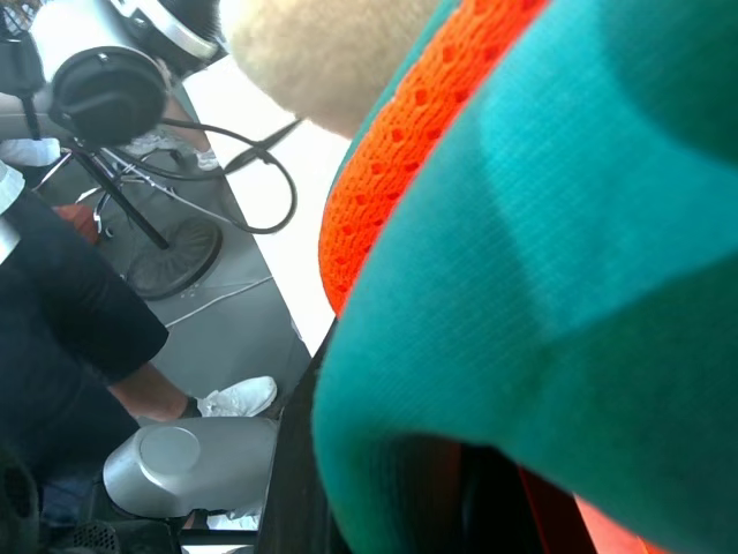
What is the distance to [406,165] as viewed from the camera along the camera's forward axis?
63 millimetres

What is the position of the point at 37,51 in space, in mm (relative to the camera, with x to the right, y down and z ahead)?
(-188, -131, 260)

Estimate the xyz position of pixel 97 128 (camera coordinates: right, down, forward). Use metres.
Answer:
(-0.160, -0.089, 0.271)

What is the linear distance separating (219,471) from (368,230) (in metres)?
0.387

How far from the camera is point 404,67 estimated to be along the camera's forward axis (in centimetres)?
6.3

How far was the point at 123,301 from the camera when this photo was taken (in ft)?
2.309

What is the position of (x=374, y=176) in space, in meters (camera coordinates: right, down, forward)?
(0.002, -0.014, 0.065)

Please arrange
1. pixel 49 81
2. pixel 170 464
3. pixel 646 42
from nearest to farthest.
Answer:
pixel 646 42 → pixel 49 81 → pixel 170 464

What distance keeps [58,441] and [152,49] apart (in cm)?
48.0

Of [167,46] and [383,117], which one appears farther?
[167,46]

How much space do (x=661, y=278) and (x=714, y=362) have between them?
0.012 m

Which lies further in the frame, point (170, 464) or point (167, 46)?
point (170, 464)

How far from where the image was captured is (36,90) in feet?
0.865

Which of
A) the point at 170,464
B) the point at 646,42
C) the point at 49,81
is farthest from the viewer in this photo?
the point at 170,464

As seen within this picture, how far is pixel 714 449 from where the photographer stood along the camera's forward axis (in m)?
0.052

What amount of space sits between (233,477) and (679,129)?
1.408ft

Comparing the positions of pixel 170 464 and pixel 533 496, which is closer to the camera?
pixel 533 496

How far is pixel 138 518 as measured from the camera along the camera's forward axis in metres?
0.352

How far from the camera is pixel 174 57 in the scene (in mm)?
274

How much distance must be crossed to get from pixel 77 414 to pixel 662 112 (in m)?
0.662

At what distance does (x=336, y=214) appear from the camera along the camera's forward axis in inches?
2.78

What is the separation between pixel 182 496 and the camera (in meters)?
0.363

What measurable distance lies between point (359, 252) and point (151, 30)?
0.269 metres
